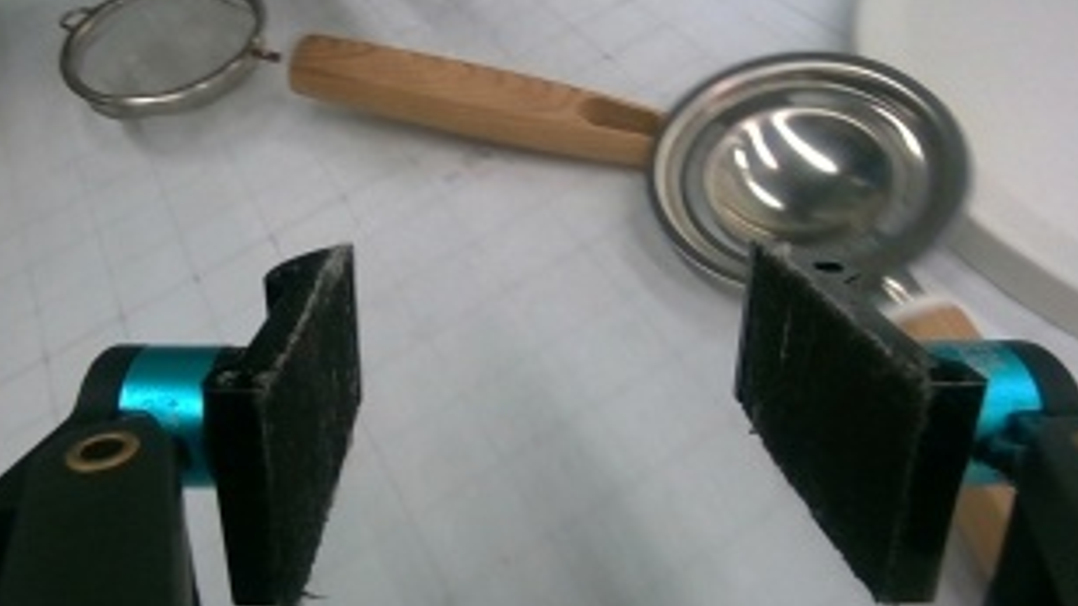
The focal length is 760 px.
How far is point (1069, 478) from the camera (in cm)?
6.2
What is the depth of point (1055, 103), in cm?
18.6
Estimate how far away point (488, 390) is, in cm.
18.3
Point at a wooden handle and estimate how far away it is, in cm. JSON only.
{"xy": [505, 106], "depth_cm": 21.2}
